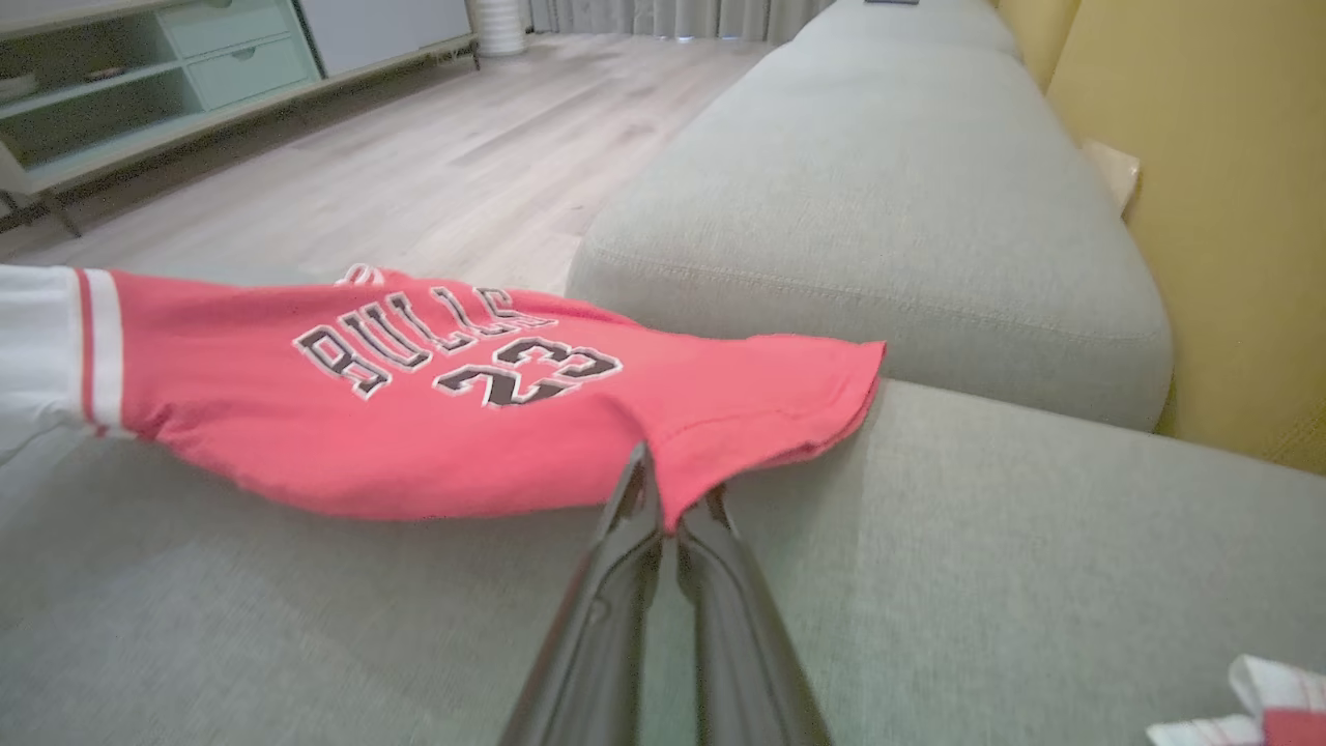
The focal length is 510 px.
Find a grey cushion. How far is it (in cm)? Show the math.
Position in the image: (872, 203)
Edges: (661, 154), (1140, 255)
Size in the image = sqrt((1140 - 661)**2 + (255 - 154)**2) = 490 px
Actual size ~ 50.9 cm
Distance from the camera = focal length * actual size / size in the image = 510 * 50.9 / 490 = 53.0 cm
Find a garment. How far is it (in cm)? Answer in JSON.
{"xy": [394, 397], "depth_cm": 24.3}
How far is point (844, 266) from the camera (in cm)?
44.9
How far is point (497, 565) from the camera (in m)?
0.206
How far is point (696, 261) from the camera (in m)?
0.481
